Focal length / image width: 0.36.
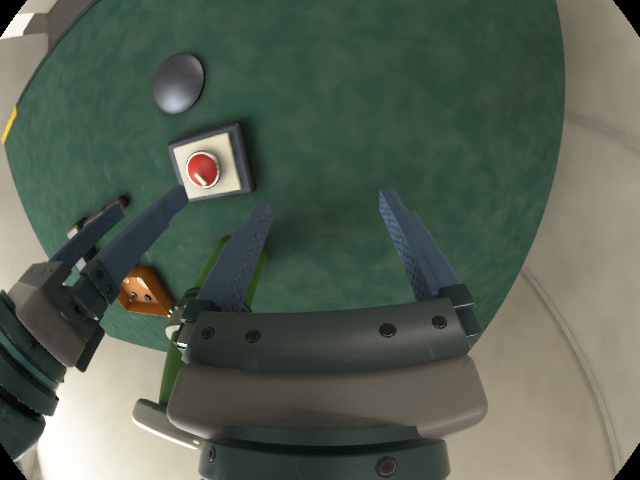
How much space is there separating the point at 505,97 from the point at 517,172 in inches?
5.58

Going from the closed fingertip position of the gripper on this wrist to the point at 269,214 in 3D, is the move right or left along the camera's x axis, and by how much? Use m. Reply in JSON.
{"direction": "left", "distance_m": 0.040}

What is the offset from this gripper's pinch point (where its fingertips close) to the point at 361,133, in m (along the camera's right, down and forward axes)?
(0.054, -0.120, 0.121)

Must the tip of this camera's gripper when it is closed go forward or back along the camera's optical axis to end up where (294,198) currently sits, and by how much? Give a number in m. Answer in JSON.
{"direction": "forward", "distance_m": 0.180}

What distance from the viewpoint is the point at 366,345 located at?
53mm

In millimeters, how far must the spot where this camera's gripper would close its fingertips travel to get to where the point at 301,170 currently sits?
174

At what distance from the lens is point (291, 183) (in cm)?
33.2

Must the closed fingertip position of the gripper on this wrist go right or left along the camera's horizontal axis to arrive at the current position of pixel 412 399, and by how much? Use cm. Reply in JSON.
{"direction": "right", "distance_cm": 1.7}

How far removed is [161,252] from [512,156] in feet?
2.355

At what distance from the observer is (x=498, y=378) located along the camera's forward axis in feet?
2.318

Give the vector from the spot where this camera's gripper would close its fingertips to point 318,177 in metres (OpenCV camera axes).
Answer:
(-0.006, -0.065, 0.160)

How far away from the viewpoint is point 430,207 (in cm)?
34.8

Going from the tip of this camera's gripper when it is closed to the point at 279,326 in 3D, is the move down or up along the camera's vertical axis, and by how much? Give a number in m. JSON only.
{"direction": "down", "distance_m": 0.051}

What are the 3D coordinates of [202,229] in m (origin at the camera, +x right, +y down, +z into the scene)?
(-0.215, -0.019, 0.379)

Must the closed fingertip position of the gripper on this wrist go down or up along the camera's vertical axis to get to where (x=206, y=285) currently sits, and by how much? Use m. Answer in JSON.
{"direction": "down", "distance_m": 0.047}

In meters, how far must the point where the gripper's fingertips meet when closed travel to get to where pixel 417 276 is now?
0.094

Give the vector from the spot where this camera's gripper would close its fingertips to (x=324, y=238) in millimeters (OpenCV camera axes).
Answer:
(4, 24, 221)

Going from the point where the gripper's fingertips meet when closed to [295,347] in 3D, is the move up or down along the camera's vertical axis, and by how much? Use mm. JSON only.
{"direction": "down", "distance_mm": 54}

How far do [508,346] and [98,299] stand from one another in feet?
4.713

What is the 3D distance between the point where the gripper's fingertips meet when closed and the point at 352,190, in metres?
0.183
